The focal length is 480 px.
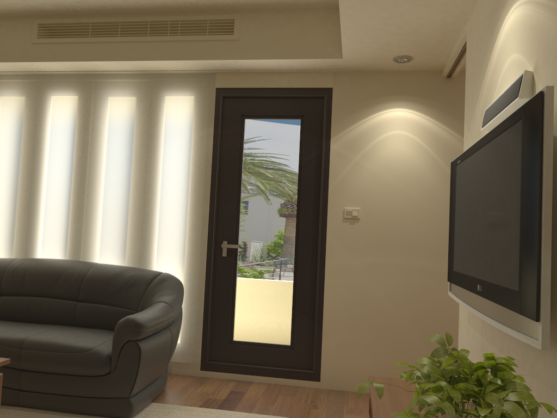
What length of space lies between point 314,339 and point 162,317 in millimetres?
1276

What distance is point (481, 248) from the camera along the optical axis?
202cm

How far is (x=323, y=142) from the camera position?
4006 millimetres

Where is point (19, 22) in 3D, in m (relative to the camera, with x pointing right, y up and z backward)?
(-2.25, 1.62, -4.19)

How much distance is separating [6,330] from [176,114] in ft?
6.97

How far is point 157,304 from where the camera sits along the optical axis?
3.55 metres

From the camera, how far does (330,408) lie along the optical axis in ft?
11.3

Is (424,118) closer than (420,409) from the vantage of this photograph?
No

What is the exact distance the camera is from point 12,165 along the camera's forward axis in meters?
4.44

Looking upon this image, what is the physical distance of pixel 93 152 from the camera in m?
4.32

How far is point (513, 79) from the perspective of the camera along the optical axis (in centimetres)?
205

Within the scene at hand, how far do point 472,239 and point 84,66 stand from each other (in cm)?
355

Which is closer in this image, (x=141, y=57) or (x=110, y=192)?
(x=141, y=57)

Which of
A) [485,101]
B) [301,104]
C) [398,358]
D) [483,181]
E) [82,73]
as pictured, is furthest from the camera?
[82,73]

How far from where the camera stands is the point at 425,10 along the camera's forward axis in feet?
9.48

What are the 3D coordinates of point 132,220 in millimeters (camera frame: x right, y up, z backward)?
(-1276, -102, -4216)

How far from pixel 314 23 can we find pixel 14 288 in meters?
3.20

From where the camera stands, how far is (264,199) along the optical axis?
412 centimetres

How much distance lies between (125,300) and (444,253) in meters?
2.52

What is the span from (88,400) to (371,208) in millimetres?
2470

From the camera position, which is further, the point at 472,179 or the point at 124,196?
the point at 124,196

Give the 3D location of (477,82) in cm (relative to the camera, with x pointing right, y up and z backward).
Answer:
(111, 70, -267)

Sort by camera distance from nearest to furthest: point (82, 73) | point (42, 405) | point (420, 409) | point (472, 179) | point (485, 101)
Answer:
point (420, 409) → point (472, 179) → point (485, 101) → point (42, 405) → point (82, 73)
